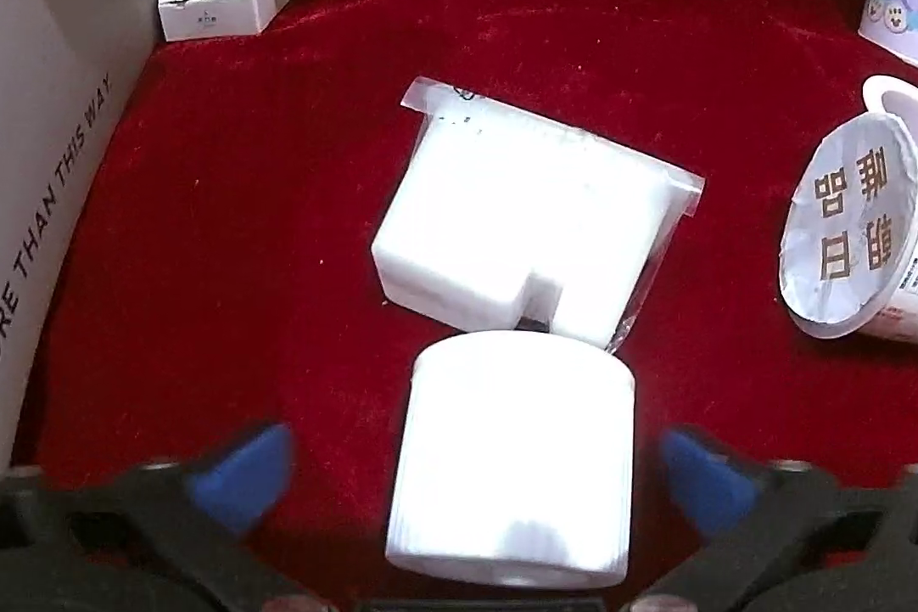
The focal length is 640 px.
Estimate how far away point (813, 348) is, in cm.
17.9
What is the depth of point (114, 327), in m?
0.156
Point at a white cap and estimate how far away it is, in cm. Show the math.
Pixel: (516, 449)
Edge pixels: (401, 449), (631, 469)
Apparent size = √((631 − 401)² + (469 − 449)²) = 231 px
Physical size ≈ 4.4 cm
Distance = focal length × physical size ÷ apparent size = 640 × 4.4 ÷ 231 = 12.2 cm
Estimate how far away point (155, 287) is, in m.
0.166
